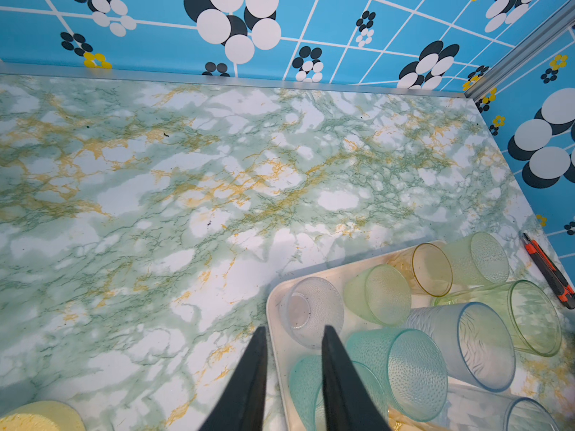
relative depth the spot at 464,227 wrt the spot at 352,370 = 44 centimeters
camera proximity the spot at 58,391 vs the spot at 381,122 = The spot at 58,391
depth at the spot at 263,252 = 38 centimeters
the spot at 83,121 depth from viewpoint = 36 centimeters
